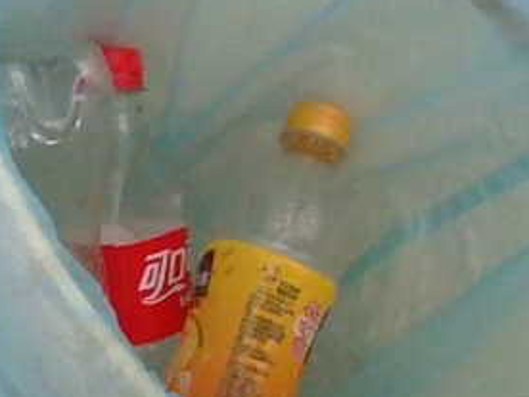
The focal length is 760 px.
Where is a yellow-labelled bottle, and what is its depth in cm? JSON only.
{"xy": [257, 340], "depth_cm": 30.5}
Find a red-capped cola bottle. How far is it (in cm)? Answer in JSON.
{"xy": [129, 223], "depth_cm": 32.3}
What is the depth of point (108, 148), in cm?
31.9
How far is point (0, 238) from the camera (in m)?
0.105
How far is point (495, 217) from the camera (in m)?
0.310
